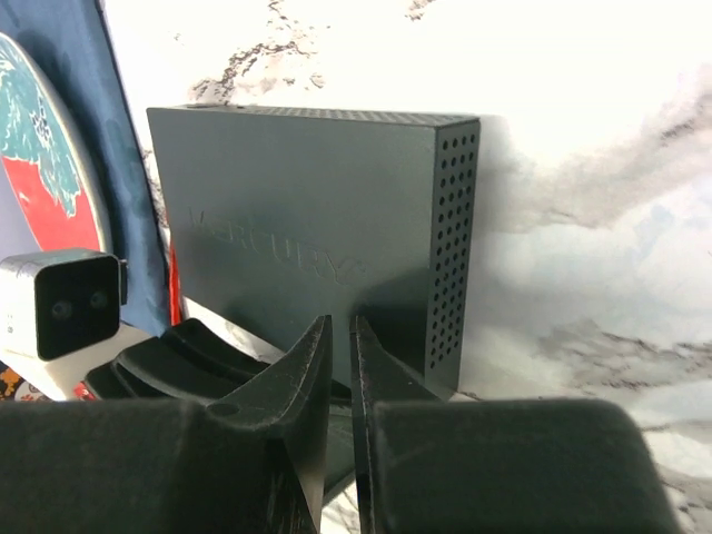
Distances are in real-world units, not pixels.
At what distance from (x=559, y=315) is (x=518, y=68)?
7.1 cm

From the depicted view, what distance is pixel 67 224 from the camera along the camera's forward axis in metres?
0.39

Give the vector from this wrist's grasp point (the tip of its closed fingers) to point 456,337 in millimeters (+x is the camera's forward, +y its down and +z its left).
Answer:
(2, 4, -40)

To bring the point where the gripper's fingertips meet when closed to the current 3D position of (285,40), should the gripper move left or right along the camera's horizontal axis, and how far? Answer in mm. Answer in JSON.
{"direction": "left", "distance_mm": 22}

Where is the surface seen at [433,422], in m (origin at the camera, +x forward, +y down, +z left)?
(0.033, 0.012, -0.006)

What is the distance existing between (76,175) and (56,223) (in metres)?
0.10

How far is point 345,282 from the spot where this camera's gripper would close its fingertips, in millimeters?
15

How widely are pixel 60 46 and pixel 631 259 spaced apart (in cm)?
34.3

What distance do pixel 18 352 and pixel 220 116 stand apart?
0.14m

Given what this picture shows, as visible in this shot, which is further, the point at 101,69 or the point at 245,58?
the point at 101,69

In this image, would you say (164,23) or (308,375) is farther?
(164,23)

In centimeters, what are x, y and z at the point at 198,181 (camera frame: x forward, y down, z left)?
(19.1, -3.8, 7.0)

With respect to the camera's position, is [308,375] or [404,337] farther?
[404,337]

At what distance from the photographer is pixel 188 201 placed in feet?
0.66

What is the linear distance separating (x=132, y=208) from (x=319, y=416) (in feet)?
0.76

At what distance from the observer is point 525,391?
14.6 centimetres

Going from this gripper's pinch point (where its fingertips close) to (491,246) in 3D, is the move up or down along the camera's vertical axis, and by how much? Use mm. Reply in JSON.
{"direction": "up", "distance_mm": 27}

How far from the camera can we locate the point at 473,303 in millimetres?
149

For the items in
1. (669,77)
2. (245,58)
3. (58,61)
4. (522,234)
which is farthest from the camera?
(58,61)

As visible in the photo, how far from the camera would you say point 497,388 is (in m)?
0.15

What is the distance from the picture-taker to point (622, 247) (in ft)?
0.37

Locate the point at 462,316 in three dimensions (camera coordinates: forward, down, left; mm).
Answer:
(150, 16, -35)

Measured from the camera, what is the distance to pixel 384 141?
0.12 meters

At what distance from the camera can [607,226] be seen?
11.3cm

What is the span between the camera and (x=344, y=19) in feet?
0.48

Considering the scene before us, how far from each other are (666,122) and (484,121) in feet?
0.15

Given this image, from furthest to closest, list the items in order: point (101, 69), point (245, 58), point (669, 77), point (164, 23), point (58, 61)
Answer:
point (58, 61), point (101, 69), point (164, 23), point (245, 58), point (669, 77)
